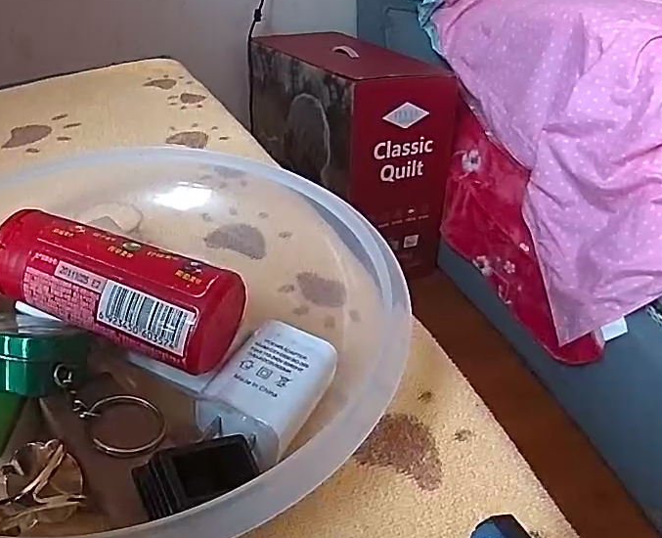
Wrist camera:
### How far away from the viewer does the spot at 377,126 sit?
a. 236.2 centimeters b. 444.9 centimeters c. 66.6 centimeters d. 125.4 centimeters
d

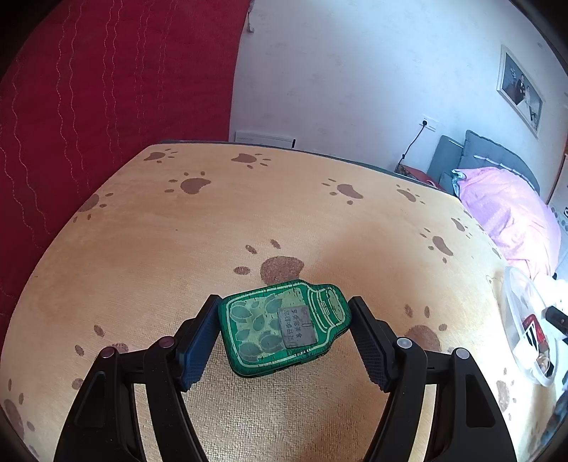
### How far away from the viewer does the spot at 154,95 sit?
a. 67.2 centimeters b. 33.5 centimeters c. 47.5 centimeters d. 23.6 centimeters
b

